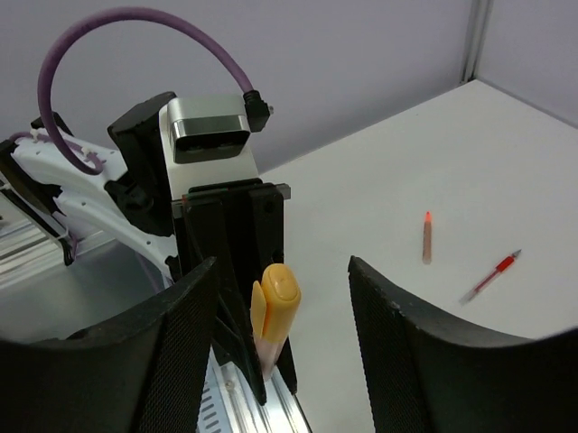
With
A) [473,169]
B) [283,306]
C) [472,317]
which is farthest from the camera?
[473,169]

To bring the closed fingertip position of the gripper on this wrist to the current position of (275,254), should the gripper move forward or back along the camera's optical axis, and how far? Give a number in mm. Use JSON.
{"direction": "forward", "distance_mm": 79}

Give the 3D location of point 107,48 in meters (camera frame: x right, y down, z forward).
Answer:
(-0.283, -0.267, 0.551)

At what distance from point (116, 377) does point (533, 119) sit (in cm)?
88.7

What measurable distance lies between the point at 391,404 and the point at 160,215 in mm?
288

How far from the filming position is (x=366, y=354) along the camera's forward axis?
0.378 ft

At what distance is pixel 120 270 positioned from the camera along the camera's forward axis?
2.166ft

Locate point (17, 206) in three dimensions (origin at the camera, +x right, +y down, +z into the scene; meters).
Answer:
(-0.474, -0.020, 0.614)

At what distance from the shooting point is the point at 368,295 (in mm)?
112

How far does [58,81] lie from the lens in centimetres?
55.4

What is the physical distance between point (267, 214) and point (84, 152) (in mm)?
276

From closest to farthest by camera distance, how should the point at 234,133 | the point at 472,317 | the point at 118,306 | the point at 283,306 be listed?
the point at 283,306 < the point at 234,133 < the point at 472,317 < the point at 118,306

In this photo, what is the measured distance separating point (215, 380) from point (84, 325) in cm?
26.7

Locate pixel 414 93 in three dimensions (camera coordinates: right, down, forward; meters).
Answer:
(0.321, -0.312, 0.885)

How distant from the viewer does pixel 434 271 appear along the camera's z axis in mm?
539

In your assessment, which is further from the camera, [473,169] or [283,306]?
[473,169]

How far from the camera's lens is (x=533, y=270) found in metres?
0.511

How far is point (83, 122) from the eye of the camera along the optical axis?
0.608m

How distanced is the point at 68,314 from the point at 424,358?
0.701 meters

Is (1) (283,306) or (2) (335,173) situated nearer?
(1) (283,306)

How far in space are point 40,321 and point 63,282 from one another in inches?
3.04

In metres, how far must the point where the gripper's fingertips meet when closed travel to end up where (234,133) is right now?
0.083

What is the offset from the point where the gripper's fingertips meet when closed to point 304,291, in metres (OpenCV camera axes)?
(0.029, 0.097, 0.409)

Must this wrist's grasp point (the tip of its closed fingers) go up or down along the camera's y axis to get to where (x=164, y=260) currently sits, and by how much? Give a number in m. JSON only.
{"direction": "down", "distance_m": 0.035}

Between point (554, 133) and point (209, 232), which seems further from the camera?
point (554, 133)

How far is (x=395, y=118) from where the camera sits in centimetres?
81.0

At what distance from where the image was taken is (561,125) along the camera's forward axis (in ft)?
2.293
